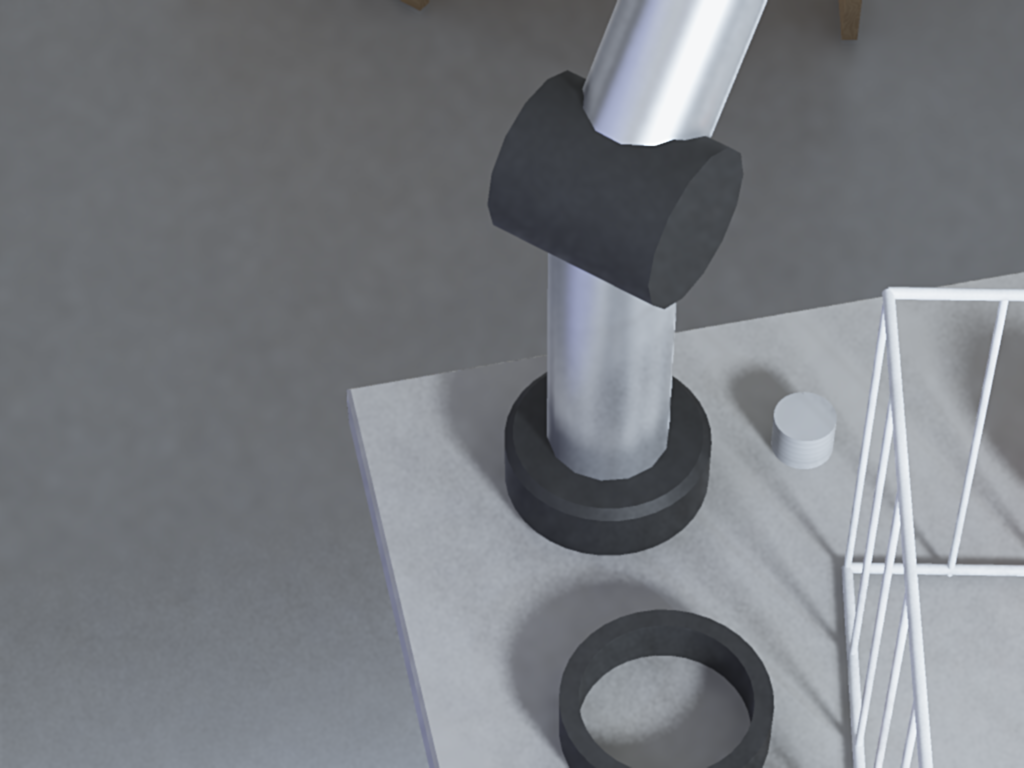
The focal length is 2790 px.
the cap at <803, 430> depth:
4.3 feet.
the spot at <571, 669> to the cap at <803, 430> straight line:
0.6 feet.
the spot at <571, 669> camera range:
4.0 feet.
